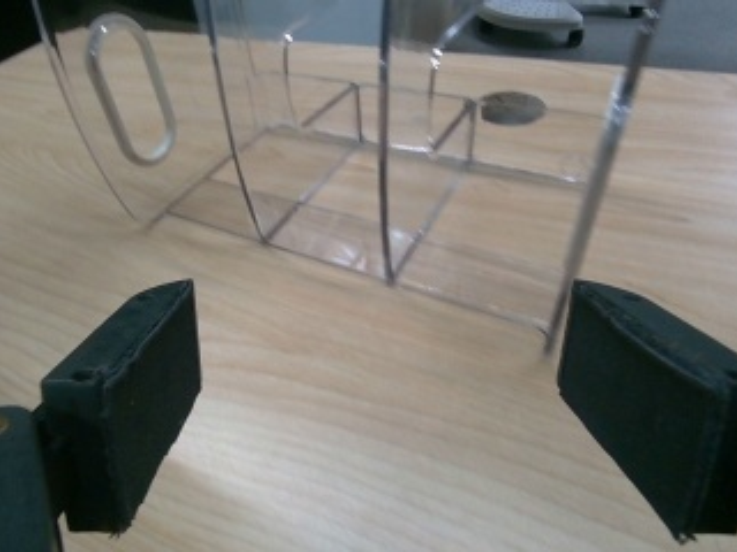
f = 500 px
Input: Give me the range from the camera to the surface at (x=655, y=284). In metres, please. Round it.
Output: Approximately 0.24 metres
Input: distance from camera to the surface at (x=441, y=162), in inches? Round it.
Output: Approximately 13 inches
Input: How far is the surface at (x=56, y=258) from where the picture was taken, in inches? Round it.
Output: Approximately 11 inches
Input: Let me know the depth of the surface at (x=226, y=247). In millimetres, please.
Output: Approximately 283 millimetres
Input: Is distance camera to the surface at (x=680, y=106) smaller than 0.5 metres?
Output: Yep
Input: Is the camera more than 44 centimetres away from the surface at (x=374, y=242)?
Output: Nope
